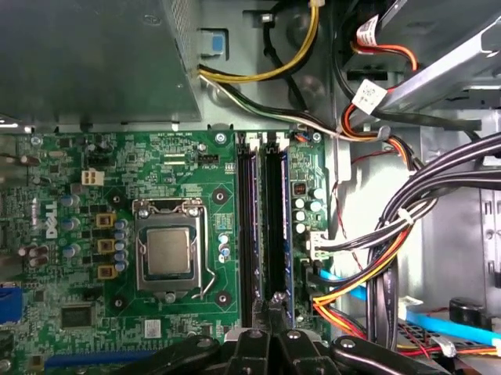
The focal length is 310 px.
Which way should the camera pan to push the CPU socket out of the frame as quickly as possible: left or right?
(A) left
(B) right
B
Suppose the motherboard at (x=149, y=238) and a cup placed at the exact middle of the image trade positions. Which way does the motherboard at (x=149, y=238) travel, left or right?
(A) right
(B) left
A
